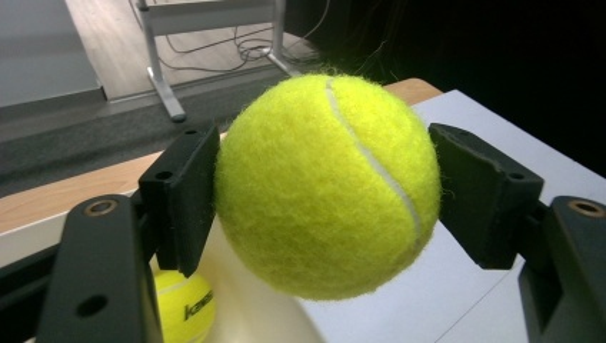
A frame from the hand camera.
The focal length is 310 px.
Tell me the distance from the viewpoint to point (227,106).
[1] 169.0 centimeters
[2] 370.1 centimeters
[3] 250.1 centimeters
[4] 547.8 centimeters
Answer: 1
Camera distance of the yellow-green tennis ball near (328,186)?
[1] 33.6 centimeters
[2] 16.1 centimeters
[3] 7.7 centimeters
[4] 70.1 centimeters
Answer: 3
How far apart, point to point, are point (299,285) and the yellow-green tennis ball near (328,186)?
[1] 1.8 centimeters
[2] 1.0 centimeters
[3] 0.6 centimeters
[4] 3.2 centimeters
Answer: 4
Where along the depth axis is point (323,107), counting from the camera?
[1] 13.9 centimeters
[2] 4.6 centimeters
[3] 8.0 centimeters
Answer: 3
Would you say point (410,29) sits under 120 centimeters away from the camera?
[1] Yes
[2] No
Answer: 2
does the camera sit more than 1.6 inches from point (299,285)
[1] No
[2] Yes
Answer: 2
